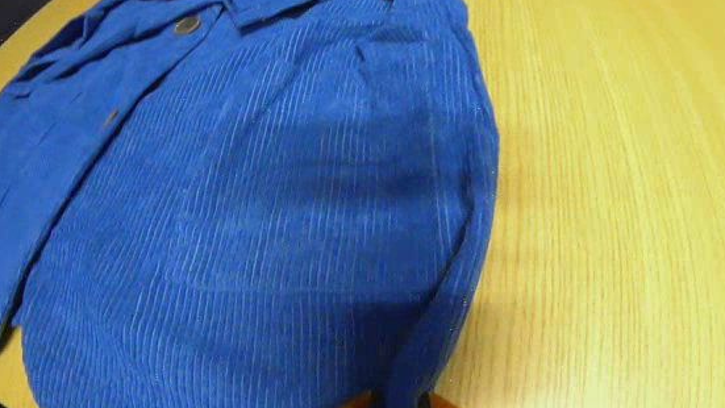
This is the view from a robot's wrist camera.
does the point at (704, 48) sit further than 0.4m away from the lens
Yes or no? No
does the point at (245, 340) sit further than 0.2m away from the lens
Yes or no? No
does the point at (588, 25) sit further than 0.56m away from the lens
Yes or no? No
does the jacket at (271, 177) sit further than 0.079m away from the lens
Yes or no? Yes
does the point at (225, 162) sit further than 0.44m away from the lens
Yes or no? No
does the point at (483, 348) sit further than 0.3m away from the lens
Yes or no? No
